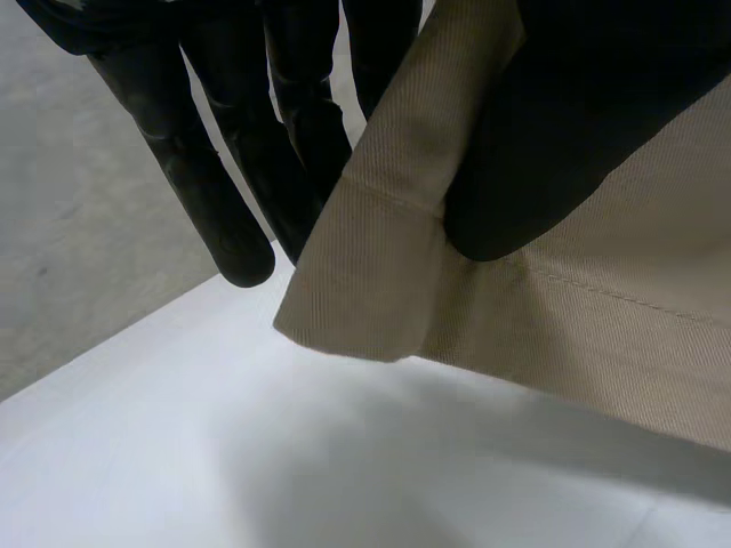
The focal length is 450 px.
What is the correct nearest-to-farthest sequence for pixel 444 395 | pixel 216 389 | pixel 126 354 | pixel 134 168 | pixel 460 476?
pixel 460 476, pixel 444 395, pixel 216 389, pixel 126 354, pixel 134 168

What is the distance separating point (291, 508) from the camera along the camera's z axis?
0.207 meters

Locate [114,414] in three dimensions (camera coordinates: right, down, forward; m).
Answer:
(-0.185, 0.101, 0.327)

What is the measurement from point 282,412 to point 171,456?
7.0cm

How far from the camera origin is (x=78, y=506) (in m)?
0.253

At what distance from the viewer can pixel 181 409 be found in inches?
11.99

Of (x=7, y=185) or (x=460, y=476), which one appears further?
(x=7, y=185)

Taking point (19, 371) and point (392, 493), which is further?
point (19, 371)

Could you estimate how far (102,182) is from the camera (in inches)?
20.02

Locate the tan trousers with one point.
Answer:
(366, 275)

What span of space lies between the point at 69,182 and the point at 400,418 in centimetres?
46.7

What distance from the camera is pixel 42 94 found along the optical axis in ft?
1.545

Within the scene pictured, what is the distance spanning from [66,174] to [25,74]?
0.103 meters

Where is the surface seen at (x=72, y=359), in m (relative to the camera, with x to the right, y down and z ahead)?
(-0.339, 0.094, 0.512)

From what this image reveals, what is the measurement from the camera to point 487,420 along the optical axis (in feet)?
0.721

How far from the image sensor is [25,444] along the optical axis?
1.133 ft

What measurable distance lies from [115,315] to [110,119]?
22.7 cm

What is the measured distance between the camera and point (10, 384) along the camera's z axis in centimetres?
48.6
